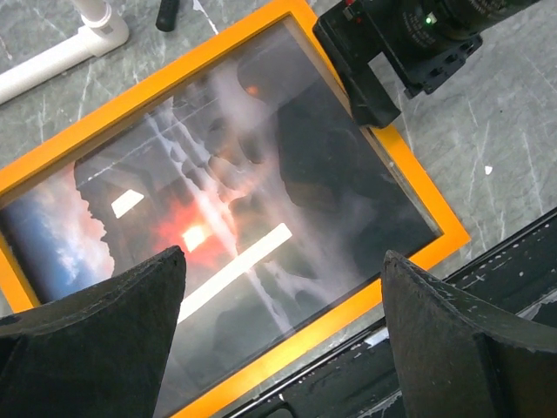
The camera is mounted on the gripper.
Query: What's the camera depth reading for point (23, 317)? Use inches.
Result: The z-distance from the camera to point (23, 317) is 3.2 inches.
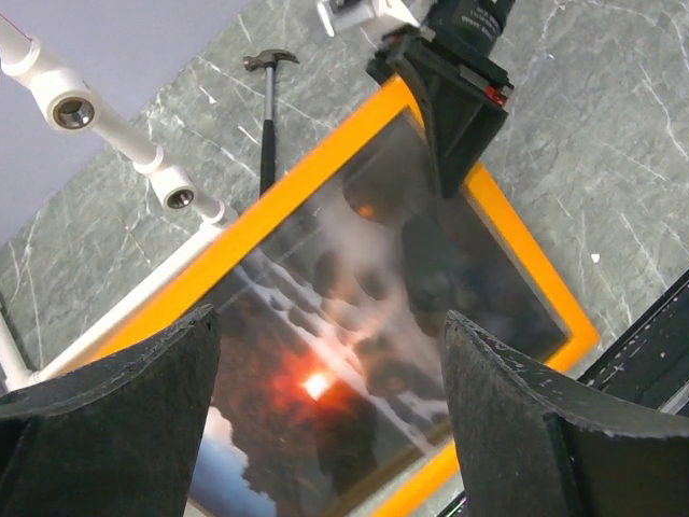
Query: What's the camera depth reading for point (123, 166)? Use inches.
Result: The z-distance from the camera to point (123, 166) is 28.1 inches.
